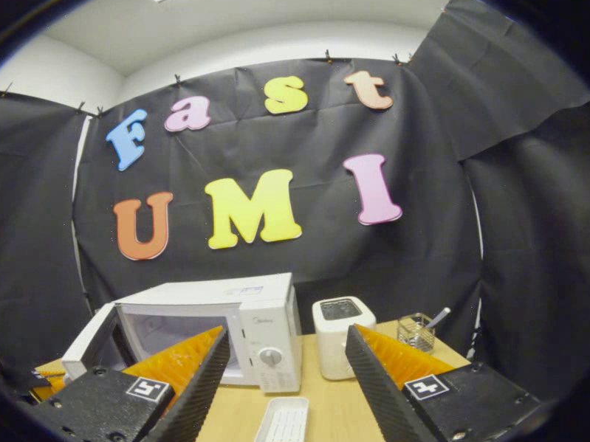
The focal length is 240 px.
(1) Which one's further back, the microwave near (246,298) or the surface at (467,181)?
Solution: The surface at (467,181), I'd say.
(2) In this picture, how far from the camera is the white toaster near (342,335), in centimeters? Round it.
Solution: 40 centimeters or so.
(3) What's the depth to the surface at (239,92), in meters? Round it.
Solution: It's about 0.97 meters away.
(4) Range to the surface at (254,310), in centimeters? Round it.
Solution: Close to 37 centimeters.
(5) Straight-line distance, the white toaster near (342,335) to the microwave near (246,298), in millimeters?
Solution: About 206 millimeters apart.
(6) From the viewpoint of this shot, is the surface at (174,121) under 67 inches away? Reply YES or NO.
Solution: YES
